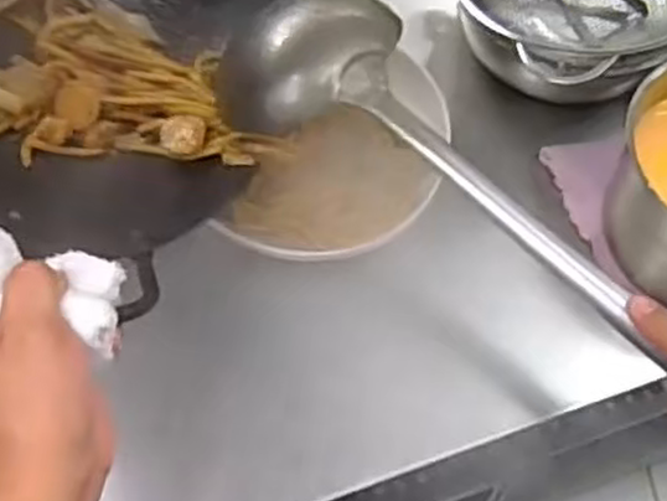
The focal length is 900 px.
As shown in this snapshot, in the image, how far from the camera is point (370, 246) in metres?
0.663

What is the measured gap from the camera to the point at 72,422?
1.375ft

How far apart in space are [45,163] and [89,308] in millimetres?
187

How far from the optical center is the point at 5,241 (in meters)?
0.457

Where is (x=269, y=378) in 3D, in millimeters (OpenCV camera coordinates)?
(-46, 92, 658)

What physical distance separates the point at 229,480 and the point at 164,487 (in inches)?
1.82

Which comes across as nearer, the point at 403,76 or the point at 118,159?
the point at 118,159

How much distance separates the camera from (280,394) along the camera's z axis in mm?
660

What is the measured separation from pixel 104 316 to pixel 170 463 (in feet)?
0.725

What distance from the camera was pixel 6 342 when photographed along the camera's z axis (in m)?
0.424

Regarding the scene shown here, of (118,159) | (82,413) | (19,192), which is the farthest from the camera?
(118,159)

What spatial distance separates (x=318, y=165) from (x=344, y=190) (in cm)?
2.7

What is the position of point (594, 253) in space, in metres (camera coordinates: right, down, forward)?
(0.202, 0.002, 0.696)

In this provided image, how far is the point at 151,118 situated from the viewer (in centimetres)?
62.3

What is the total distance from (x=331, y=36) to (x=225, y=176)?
0.389ft

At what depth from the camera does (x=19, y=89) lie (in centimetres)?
60.4

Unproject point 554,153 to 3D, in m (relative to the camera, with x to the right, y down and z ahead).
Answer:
(0.177, -0.078, 0.713)

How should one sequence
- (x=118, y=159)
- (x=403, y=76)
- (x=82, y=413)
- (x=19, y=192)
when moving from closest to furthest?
(x=82, y=413), (x=19, y=192), (x=118, y=159), (x=403, y=76)

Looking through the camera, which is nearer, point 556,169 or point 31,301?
point 31,301

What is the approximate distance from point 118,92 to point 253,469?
284 mm

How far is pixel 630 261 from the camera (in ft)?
2.217

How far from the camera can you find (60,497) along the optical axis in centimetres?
41.5

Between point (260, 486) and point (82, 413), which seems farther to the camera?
point (260, 486)
